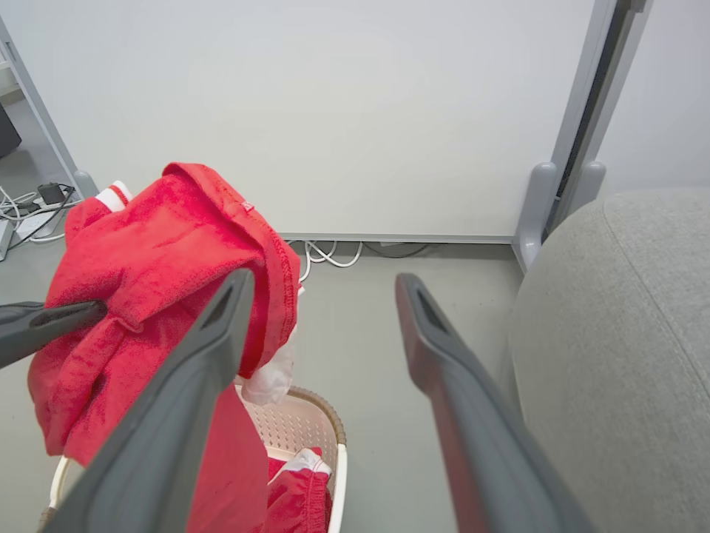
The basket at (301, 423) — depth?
It's about 0.453 m away.

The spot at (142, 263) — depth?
It's about 0.149 m away.

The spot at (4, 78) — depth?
It's about 2.169 m away.

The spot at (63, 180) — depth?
It's about 1.328 m away.

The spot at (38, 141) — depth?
It's about 1.672 m away.

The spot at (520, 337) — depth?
It's about 0.472 m away.

